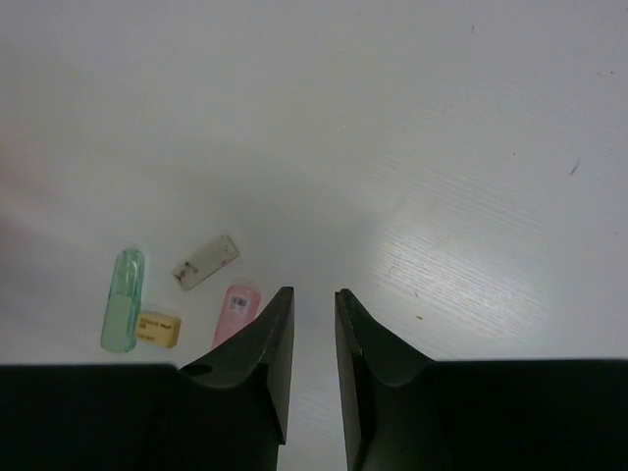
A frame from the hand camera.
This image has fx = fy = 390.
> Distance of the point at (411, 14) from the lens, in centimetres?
The depth is 30.3 centimetres.
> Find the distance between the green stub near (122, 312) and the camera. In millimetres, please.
Around 314 millimetres.
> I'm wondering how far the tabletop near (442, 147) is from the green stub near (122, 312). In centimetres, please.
~28.9 centimetres
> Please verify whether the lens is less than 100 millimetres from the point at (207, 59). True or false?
False.
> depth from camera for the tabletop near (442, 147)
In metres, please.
0.300 metres.
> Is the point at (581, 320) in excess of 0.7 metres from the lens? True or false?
False.
